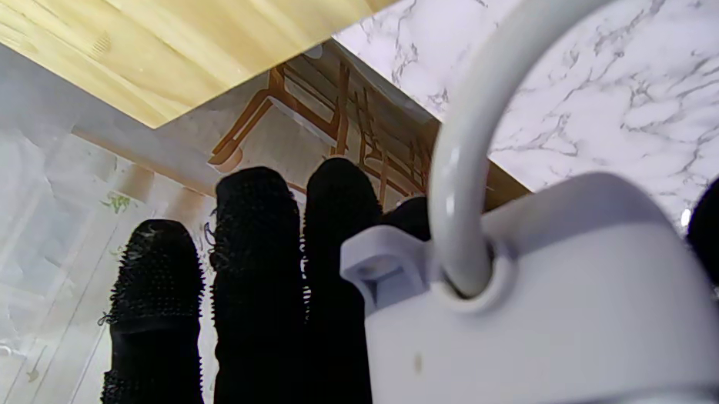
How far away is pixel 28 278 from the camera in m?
0.39

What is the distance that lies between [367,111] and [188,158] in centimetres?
35.0

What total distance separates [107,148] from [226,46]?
14.19 inches

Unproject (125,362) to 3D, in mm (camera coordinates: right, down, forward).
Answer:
(-54, 37, 96)

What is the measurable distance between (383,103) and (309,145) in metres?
0.24

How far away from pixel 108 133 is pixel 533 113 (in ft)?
1.51

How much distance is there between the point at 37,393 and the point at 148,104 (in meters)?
0.31

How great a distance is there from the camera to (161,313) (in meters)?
0.10

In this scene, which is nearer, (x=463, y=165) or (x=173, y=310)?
(x=463, y=165)

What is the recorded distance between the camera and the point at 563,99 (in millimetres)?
410

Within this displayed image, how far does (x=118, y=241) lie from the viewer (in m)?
0.45

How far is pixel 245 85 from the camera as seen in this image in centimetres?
59.6

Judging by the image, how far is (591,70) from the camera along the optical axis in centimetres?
36.6

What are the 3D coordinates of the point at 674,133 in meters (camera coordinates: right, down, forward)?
(0.307, -0.066, 0.404)

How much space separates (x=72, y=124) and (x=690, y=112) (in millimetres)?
606

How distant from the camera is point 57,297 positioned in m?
0.40

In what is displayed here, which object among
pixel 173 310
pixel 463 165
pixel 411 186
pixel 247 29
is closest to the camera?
pixel 463 165

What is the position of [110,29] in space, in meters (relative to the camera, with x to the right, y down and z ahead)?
(-0.112, -0.077, 0.193)

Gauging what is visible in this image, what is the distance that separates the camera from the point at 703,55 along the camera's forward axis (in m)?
0.32

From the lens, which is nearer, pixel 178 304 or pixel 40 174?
pixel 178 304

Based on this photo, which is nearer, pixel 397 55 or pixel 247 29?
pixel 247 29

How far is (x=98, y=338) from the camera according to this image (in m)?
0.41

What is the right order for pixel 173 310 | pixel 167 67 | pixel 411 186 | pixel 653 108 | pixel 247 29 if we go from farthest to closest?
pixel 411 186 → pixel 653 108 → pixel 167 67 → pixel 247 29 → pixel 173 310
